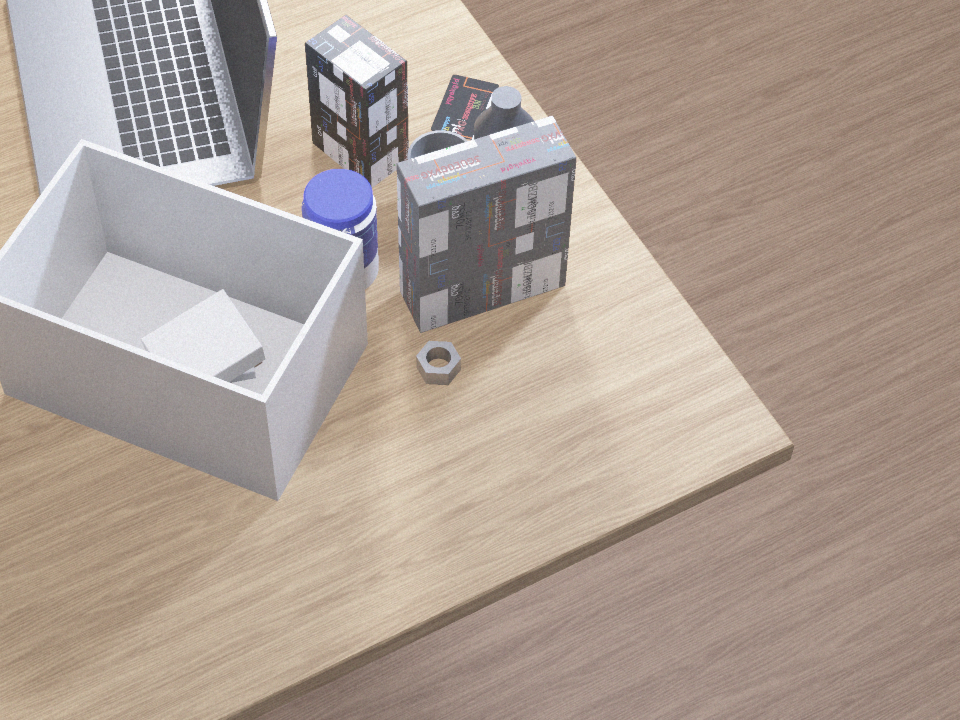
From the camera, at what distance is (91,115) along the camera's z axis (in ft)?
7.04

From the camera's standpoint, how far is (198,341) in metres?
1.87

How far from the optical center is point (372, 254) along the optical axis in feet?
6.54

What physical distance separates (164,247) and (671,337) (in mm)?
519

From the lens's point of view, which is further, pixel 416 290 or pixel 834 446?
pixel 834 446

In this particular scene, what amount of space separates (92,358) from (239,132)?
41.1 centimetres

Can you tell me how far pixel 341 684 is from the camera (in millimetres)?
2790

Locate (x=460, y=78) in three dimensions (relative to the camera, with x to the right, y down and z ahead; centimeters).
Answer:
(-2.2, -31.2, 219.9)

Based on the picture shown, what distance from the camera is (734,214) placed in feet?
10.78

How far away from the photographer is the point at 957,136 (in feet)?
11.12

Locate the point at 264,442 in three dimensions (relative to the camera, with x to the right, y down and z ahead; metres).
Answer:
(-0.196, 0.075, 1.807)

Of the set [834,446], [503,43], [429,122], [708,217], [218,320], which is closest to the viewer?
[218,320]

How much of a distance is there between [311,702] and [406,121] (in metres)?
1.02

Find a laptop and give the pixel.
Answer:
(148,82)

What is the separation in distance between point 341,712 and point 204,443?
1.00 m

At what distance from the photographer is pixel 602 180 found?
332.1cm

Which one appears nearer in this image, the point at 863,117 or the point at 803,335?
the point at 803,335

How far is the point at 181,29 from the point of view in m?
2.22
